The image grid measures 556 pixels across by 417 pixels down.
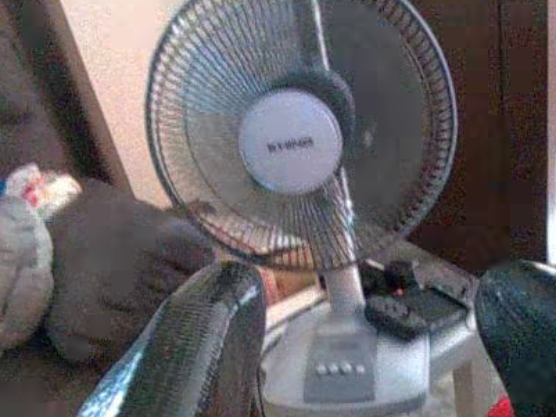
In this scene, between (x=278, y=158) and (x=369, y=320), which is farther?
(x=369, y=320)

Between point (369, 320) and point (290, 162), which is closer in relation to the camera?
point (290, 162)

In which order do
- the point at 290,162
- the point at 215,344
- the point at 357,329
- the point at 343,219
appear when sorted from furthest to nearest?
the point at 357,329
the point at 343,219
the point at 290,162
the point at 215,344

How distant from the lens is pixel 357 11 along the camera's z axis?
1.987 ft

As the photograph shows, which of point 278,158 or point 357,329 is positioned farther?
point 357,329

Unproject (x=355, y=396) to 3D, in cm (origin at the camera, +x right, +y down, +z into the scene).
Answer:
(10.4, 25.4, 73.1)

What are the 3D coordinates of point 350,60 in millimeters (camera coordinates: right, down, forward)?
(80, -163, 622)

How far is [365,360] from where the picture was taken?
2.528 feet

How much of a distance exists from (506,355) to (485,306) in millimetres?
11

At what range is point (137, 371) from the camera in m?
0.066

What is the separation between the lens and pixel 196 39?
641mm

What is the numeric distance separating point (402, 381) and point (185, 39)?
1.674 ft

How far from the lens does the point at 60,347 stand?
2.797 feet

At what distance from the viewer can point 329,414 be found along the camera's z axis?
2.407 feet

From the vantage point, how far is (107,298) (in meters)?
0.848

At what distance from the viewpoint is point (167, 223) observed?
93.9 centimetres

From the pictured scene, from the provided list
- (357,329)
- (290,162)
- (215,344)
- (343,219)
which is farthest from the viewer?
(357,329)

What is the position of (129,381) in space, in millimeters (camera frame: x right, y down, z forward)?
(-17, 20, 65)

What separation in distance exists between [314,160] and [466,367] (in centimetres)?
52.3

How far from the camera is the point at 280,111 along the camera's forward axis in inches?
21.94

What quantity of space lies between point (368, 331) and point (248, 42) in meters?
0.441

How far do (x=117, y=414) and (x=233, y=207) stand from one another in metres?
0.621

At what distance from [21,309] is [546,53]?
108.9cm
